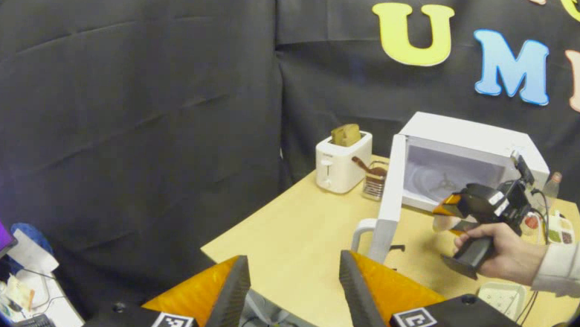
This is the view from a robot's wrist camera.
Q1. Report the point-to-point distance between the point at <216, 296> and the white toaster seen at <343, 161>. In meters, please. No need to be exact.
A1. 0.68

Q2. what depth is the microwave seen at <468, 156> at
In meters, please. No need to be exact.
A2. 0.48

Q3. How far is the small cup seen at <375, 182> located from the microwave seen at <468, 156> in meters? No need to be exact.
A3. 0.32

Q4. Looking at this photo, what's the depth of the white toaster seen at <343, 161> in meters? No need to be exact.
A4. 0.74

